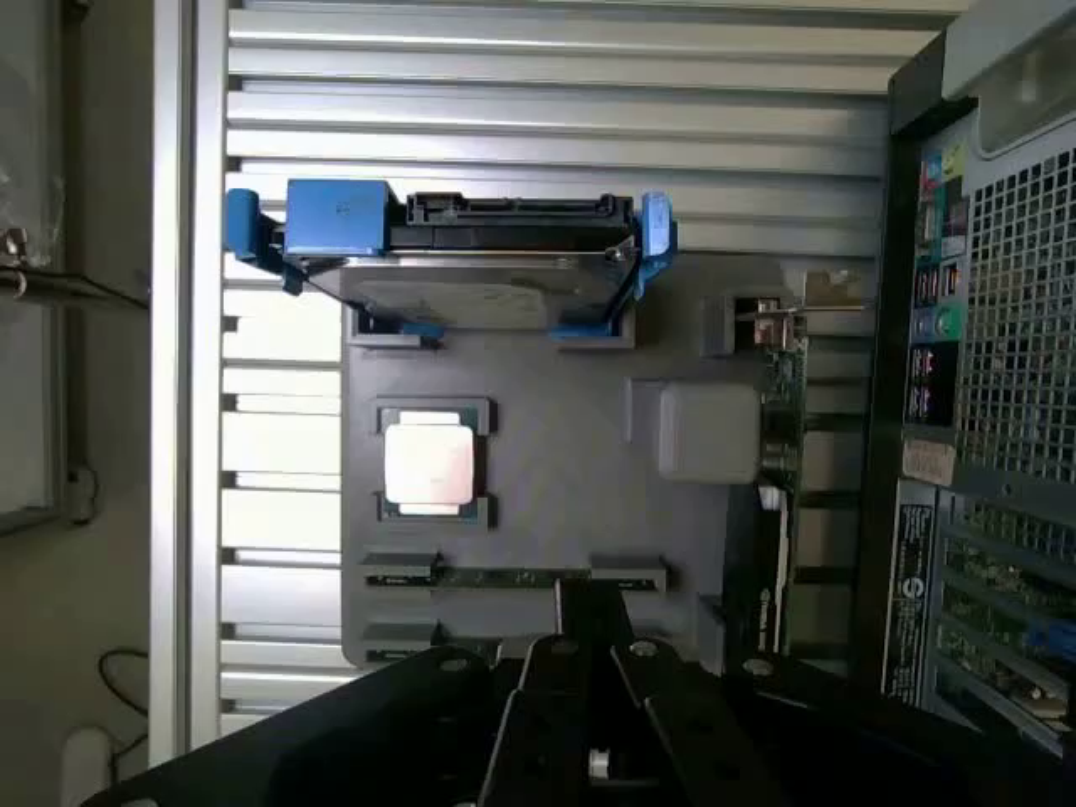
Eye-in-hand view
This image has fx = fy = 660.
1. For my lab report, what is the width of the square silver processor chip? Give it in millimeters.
42mm.
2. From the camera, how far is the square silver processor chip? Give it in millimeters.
314mm.
